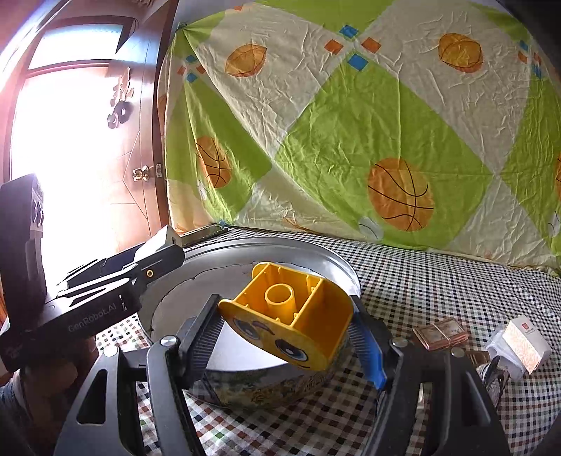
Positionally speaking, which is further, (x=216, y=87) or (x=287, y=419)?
(x=216, y=87)

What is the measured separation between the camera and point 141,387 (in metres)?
0.15

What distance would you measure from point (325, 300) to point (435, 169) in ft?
1.42

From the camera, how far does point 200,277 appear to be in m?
0.34

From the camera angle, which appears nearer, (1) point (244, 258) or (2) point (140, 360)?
(2) point (140, 360)

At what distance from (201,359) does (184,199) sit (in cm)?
73.8

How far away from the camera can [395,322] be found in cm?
24.4

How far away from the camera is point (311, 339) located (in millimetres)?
79

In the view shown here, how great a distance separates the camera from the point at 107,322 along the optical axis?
0.266 ft

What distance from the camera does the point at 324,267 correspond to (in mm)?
316

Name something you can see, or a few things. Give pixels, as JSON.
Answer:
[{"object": "small white box", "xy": [524, 342]}]

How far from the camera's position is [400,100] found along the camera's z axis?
331 millimetres

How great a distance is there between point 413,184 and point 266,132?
0.37 m

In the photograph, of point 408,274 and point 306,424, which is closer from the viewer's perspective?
point 306,424

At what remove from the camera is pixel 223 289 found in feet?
1.06

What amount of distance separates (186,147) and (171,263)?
0.64 meters

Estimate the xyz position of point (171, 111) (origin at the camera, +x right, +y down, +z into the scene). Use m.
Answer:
(-0.394, -0.458, 0.582)

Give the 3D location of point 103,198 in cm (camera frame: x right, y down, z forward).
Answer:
(-117.9, -28.1, 102.9)
